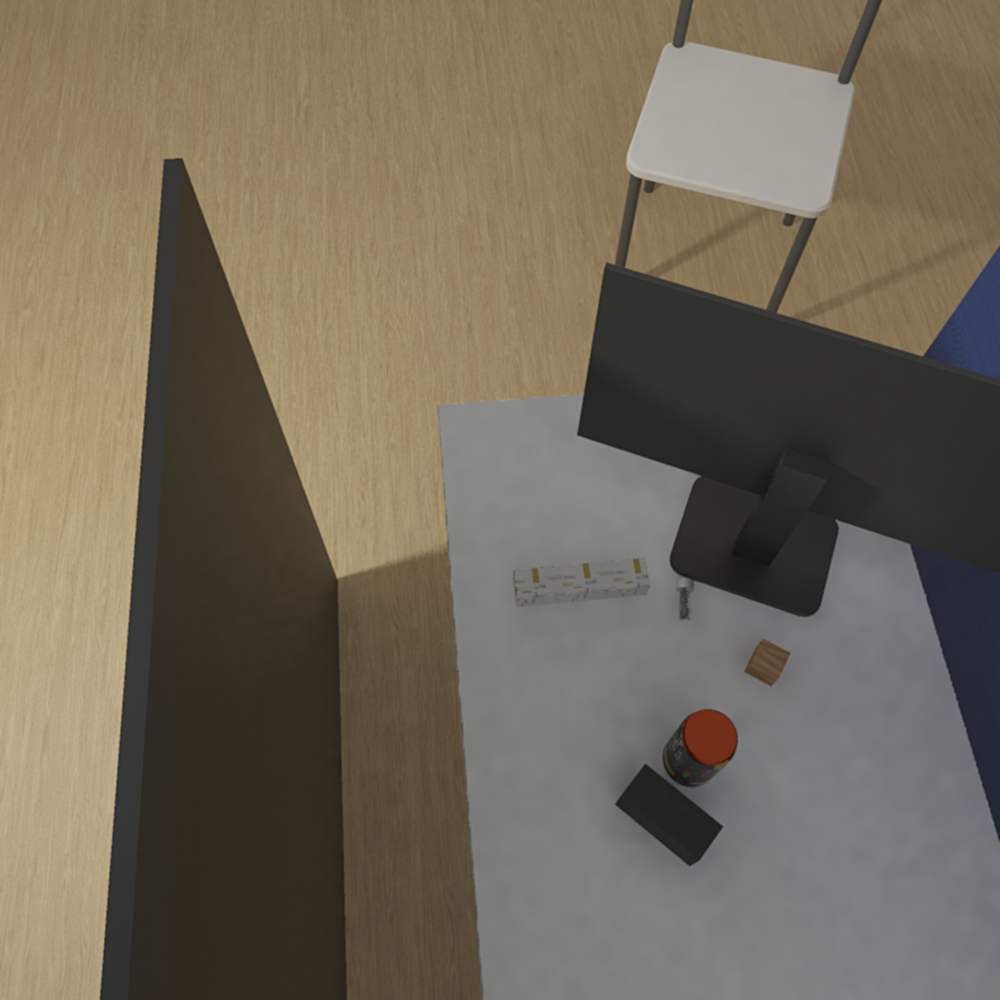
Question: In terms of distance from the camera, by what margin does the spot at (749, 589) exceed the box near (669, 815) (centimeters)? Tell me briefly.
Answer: Something like 19 cm.

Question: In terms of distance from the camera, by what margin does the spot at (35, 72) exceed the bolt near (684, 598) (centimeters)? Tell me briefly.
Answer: Something like 147 cm.

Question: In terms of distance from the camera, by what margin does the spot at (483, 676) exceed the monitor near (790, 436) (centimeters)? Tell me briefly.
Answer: Something like 18 cm.

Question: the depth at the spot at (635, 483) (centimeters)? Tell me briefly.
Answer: Around 148 cm.

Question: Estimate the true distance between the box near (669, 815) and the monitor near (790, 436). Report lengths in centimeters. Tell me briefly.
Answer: 48 cm

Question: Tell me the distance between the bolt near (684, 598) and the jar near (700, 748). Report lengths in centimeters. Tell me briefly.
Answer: I'd say 26 cm.

